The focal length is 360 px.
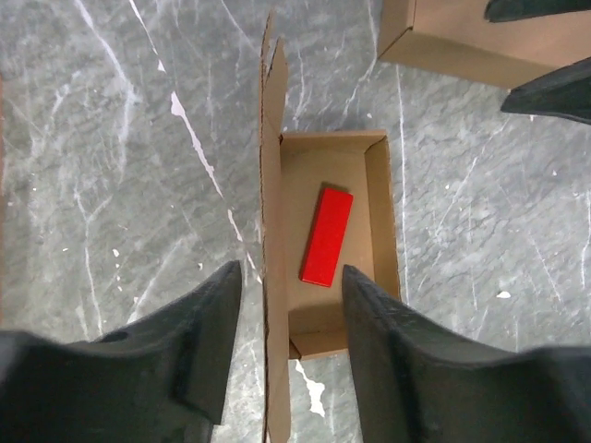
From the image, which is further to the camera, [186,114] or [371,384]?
[186,114]

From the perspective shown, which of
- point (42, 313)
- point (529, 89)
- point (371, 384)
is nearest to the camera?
point (371, 384)

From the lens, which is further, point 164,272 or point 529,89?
point 164,272

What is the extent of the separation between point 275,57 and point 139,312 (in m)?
0.234

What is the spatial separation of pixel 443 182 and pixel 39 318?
0.389 meters

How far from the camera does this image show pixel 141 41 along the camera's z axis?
0.309 meters

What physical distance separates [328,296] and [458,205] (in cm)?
16.5

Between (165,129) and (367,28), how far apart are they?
216 millimetres

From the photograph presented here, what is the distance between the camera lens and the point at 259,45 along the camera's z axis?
12.98 inches

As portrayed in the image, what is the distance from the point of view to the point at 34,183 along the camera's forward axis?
293 mm

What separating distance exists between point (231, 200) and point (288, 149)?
0.225ft

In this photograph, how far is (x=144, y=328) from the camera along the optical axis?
86mm

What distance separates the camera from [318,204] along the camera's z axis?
33.9cm

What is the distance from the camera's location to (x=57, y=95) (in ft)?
0.972

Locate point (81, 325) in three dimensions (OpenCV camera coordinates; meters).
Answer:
(-0.179, 0.085, 0.301)

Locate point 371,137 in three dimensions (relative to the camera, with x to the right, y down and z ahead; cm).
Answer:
(6.5, -7.2, 30.2)

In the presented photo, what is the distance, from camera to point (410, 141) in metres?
0.360

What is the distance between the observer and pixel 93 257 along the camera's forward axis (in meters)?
0.302

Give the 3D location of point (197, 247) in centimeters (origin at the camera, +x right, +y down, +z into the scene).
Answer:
(-8.6, 2.1, 31.9)

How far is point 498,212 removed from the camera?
1.248ft

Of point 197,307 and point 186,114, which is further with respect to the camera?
point 186,114

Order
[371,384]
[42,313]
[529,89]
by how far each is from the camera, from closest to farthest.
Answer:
[371,384] → [529,89] → [42,313]
